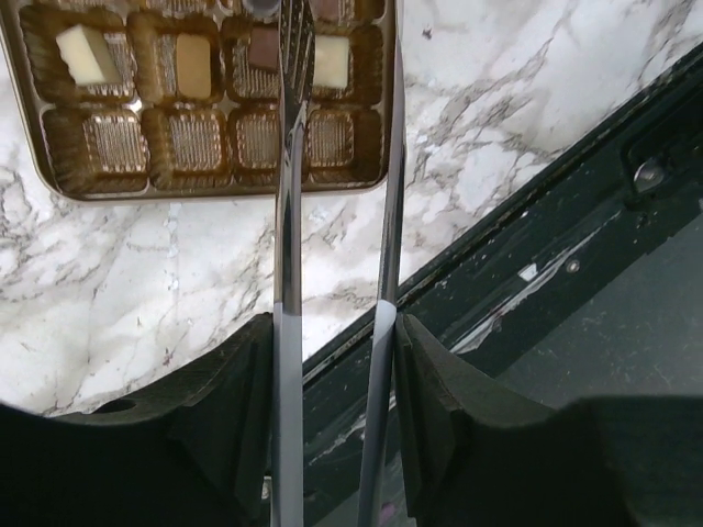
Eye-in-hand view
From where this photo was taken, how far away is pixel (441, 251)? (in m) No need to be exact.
0.35
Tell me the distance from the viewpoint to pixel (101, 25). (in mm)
222
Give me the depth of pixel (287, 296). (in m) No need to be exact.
0.13
